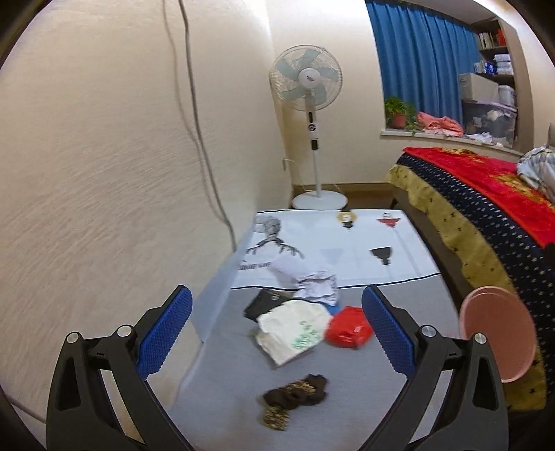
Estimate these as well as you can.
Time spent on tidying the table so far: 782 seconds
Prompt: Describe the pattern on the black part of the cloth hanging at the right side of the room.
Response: The black part is covered in small, pale dots.

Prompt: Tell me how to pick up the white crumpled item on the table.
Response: Pinch a raised fold gently and lift.

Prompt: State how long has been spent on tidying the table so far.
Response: 782 seconds

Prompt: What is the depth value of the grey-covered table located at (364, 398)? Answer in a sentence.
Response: The depth at the grey-covered table located at (364, 398) is 20.7 centimeters.

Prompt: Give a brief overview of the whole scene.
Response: A two-fingered gripper with blue tips faces a pale table scattered with crumpled white, red and dark items. Behind it are a standing fan, a blue curtain and some shelves, with a plain beige surface on the left and a colourful draped cloth on the right.

